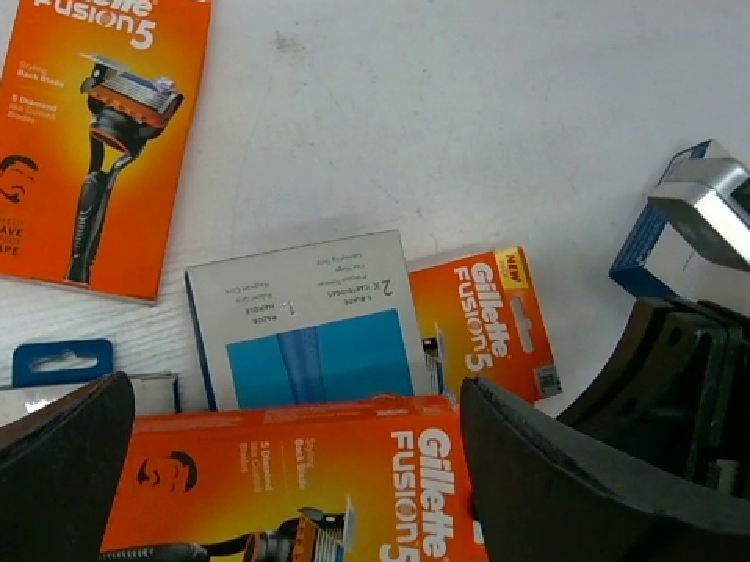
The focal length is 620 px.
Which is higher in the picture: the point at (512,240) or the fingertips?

the point at (512,240)

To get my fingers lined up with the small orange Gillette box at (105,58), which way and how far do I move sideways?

left 12 centimeters

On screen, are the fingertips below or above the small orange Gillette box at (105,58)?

below

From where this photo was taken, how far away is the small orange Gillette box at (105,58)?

33 centimeters

